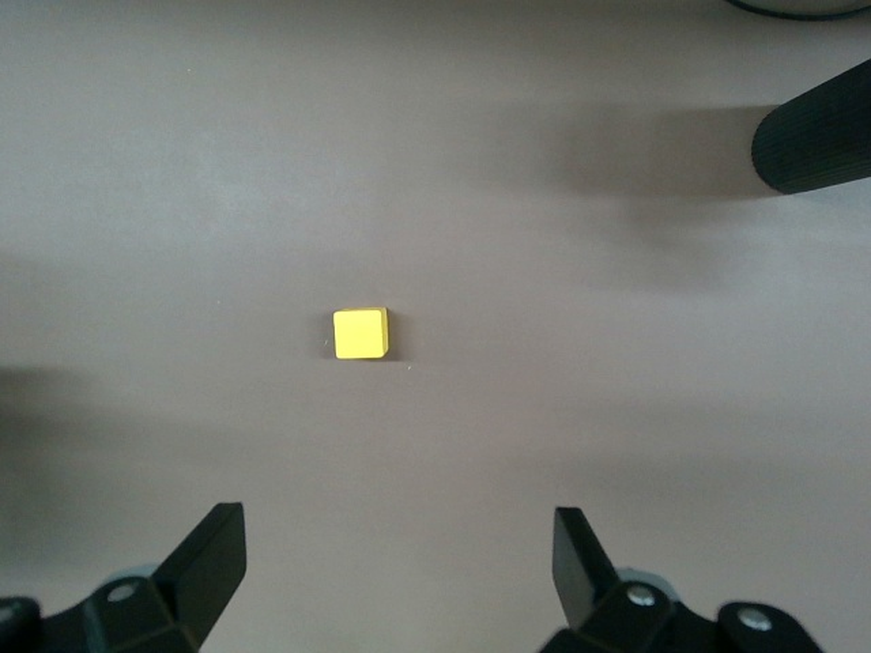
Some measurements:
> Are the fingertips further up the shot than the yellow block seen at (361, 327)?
No
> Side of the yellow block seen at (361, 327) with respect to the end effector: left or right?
Left
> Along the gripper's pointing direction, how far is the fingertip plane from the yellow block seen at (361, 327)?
385mm
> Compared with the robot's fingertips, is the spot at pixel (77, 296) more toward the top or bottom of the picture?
Top
